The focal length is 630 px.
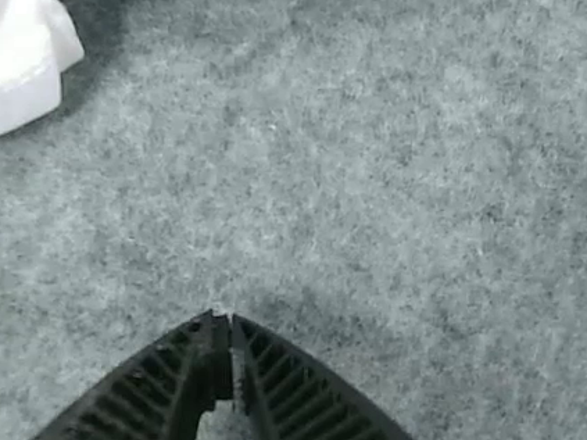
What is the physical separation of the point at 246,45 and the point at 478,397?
3.83 inches

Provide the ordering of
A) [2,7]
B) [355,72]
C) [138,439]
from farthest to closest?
1. [355,72]
2. [2,7]
3. [138,439]

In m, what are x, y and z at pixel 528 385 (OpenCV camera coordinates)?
(0.055, 0.039, 0.148)

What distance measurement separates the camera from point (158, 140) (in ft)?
0.462

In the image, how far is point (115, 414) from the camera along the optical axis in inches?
3.82

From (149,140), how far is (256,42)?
0.034 metres

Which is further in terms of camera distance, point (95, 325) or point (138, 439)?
point (95, 325)

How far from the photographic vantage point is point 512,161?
0.154 meters

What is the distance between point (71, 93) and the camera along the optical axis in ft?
0.457

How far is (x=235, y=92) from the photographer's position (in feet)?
0.475

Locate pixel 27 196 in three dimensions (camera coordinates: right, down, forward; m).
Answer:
(-0.058, -0.005, 0.135)

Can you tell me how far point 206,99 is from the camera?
0.144m

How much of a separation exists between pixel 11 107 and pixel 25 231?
0.026 meters

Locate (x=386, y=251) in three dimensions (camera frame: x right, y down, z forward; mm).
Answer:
(21, 7, 146)

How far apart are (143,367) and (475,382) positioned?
7.9cm

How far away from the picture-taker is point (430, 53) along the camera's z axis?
15.3cm

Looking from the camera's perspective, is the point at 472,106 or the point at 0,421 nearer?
the point at 0,421

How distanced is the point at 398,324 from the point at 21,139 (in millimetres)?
93

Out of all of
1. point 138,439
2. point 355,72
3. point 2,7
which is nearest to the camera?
point 138,439

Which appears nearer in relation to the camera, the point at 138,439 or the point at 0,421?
the point at 138,439

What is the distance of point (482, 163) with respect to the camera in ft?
0.499

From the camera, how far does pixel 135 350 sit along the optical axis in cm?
13.5

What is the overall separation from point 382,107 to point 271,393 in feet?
0.251
